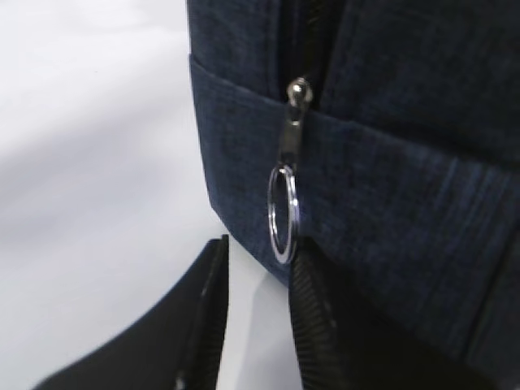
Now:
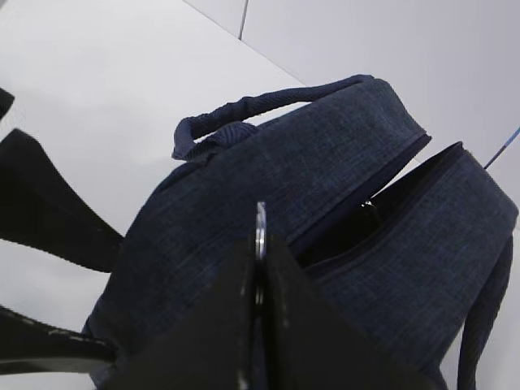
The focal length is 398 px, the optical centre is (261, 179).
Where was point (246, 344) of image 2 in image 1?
on the gripper
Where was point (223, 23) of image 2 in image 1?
out of view
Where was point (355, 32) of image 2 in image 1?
out of view
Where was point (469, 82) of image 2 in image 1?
out of view
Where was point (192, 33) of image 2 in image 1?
out of view
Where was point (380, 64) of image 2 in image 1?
out of view
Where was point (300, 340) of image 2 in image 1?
on the gripper
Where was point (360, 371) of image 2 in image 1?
on the gripper
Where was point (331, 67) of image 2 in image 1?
out of view
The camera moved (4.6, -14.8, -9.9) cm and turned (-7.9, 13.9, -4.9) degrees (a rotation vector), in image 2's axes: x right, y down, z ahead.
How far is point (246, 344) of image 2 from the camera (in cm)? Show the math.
Same point in image 1: it moves with the camera, so can't triangulate
Estimated depth: about 6.8 cm
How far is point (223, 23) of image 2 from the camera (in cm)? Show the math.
Same point in image 1: out of view, so can't triangulate
Estimated depth: about 68.5 cm
